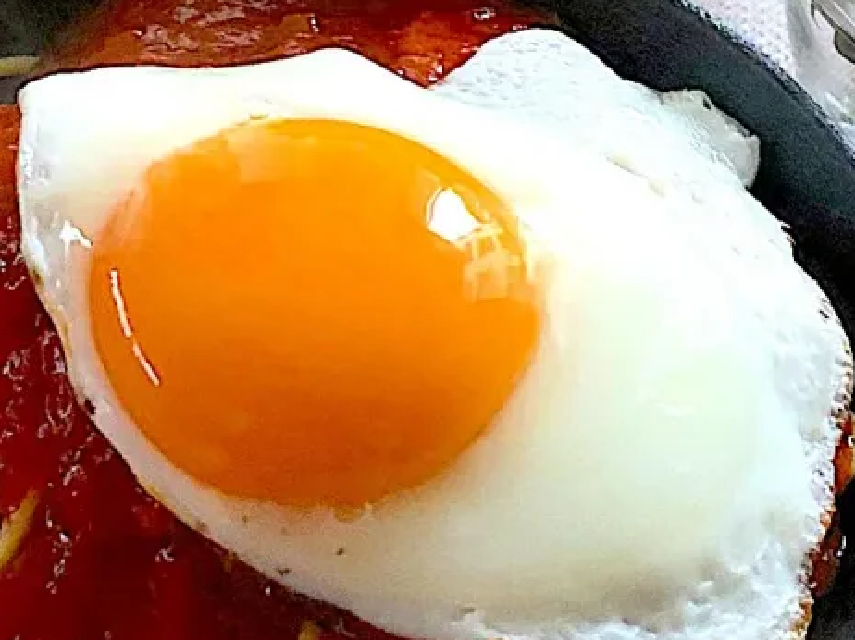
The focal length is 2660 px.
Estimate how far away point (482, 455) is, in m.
0.333
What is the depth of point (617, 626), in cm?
33.3
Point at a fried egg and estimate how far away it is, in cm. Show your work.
Pixel: (454, 348)
Edges: (24, 148), (824, 518)
Size in the image = √((824 - 24)² + (518 - 148)²) = 881 px
Real size ≈ 11.1 cm
Depth = focal length × real size / size in the image = 2660 × 11.1 / 881 = 33.5 cm
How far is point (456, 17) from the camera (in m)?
0.393
